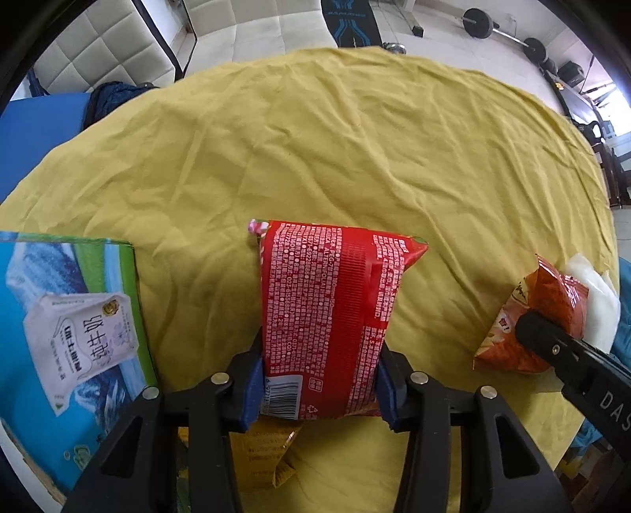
Please report the distance between the lens and the yellow packet at [262, 454]. Measure in cm.
9.1 cm
I'm trying to figure out if point [291, 343] or point [259, 279] is closer to the camera. Which?
Point [291, 343]
For this image, determine the depth of point [119, 342]. Measure in cm.
8.9 cm
depth from camera for the red snack packet at [331, 316]
Measure in cm.
8.5 cm
